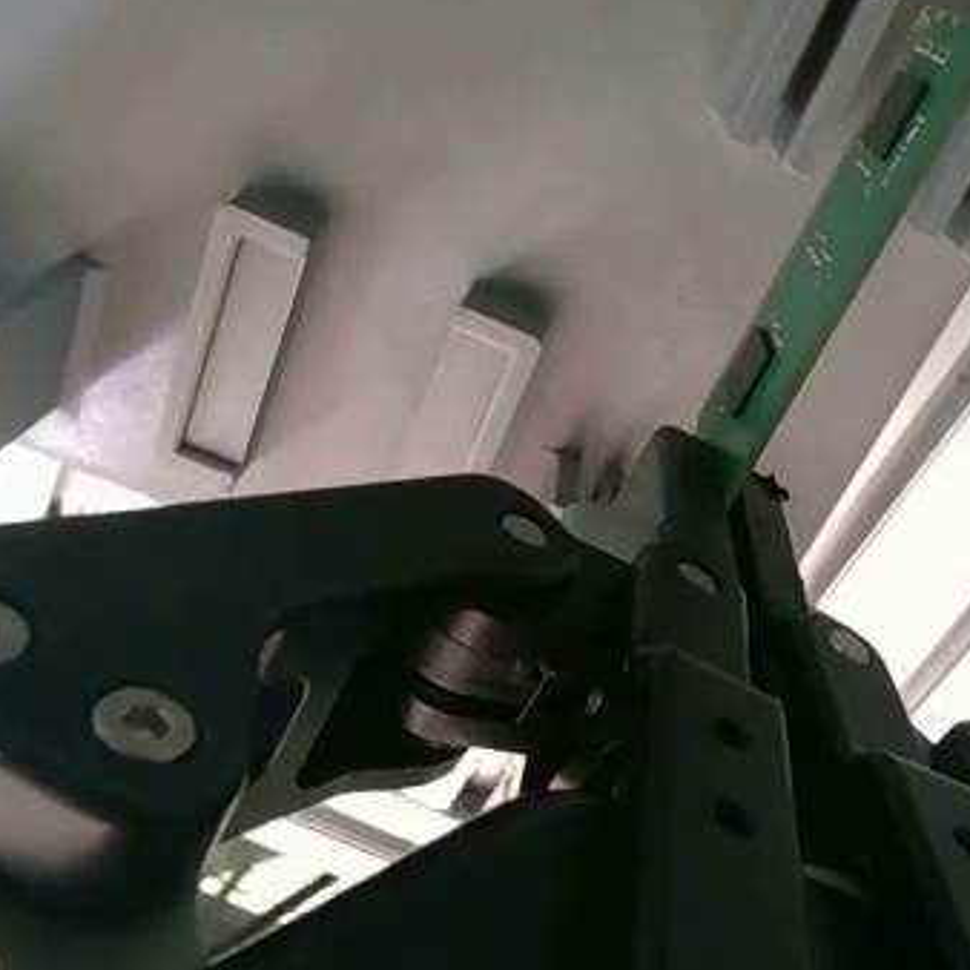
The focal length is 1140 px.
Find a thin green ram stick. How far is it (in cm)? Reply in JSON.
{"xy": [954, 50], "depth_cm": 15.1}
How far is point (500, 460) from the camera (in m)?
0.244
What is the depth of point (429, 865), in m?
0.079
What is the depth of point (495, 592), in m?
0.109
